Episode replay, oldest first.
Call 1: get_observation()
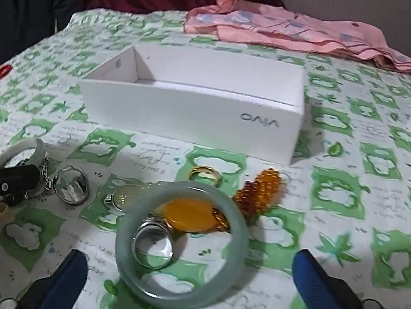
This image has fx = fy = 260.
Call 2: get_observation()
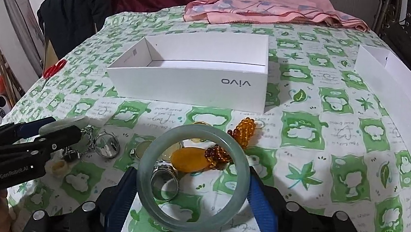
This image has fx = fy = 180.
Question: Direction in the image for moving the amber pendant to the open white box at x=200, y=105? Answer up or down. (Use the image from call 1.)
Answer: Up.

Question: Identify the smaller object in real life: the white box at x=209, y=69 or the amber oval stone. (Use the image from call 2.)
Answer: The amber oval stone.

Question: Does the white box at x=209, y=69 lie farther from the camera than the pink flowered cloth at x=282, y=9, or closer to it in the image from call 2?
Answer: Closer.

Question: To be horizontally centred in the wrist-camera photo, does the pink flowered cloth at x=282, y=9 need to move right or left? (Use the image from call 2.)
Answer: Left.

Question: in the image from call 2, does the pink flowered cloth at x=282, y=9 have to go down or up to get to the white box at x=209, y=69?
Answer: Down.

